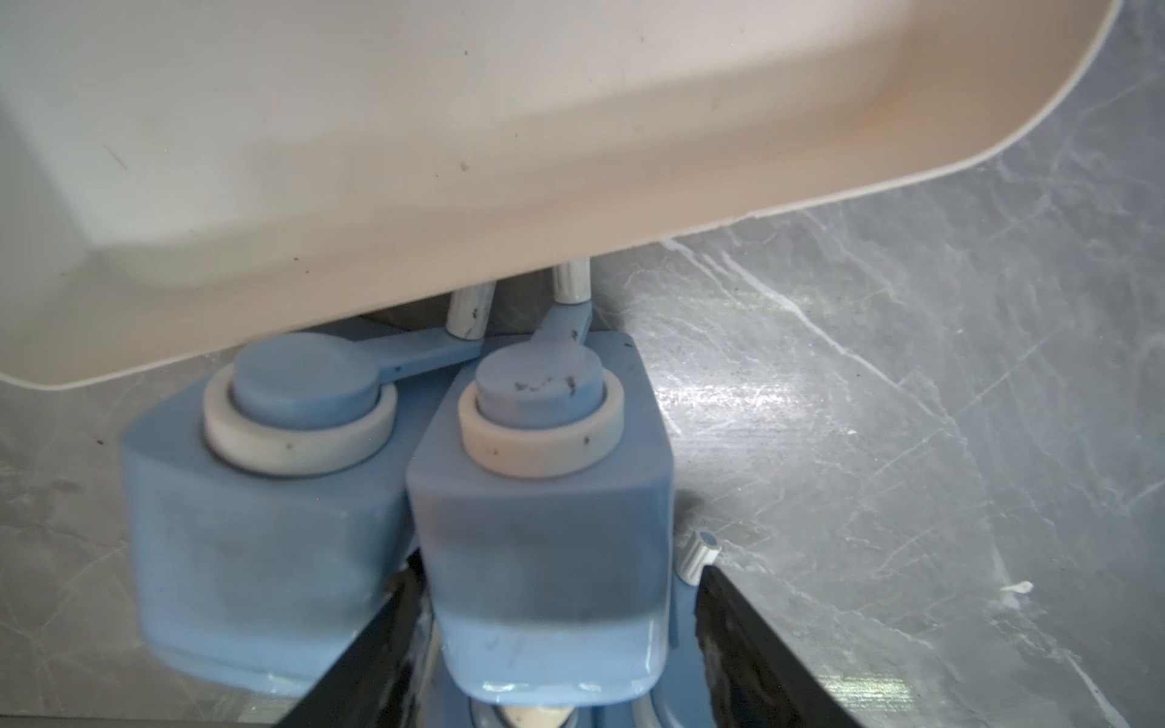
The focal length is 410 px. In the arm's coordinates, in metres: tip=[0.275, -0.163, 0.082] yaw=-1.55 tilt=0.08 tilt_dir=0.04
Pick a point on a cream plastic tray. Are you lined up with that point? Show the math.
Cream plastic tray: at (269, 165)
Going straight down, the gripper lands at: (571, 589)
Offset right in the picture ~ -0.090 m
Offset up in the picture ~ 0.087 m
Picture right, in the arm's axes = (cos(yaw), sin(yaw)) = (cos(-1.55), sin(-1.55)) = (0.021, -1.000)
Picture up, in the arm's axes = (-sin(yaw), cos(yaw)) = (1.000, 0.021)
Move = offset right * picture right + offset up * picture up = -0.090 * (0.021, -1.000) + 0.087 * (1.000, 0.021) = (0.085, 0.092) m
Goal = tip + move = (0.275, -0.163) + (0.085, 0.092) = (0.360, -0.071) m
Distance to move = sqrt(0.085**2 + 0.092**2) = 0.125 m
Lined up (within 0.02 m)? 0.125 >= 0.02, so no
